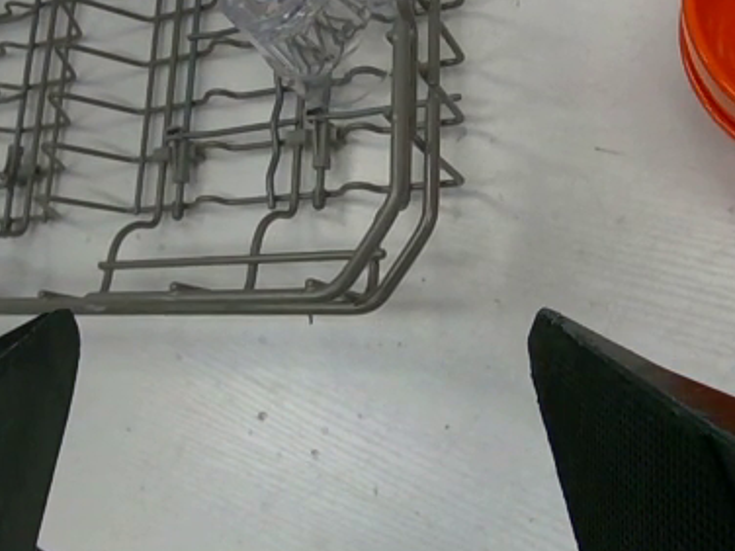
To avoid a collision with the dish rack at <4, 114>, should the gripper sidestep left or right?
Right

If the camera-carrying gripper advances 20 centimeters, do the fingertips stop short of the point even with the dish rack at <4, 114>? Write 1 for yes and 0 for no.
1

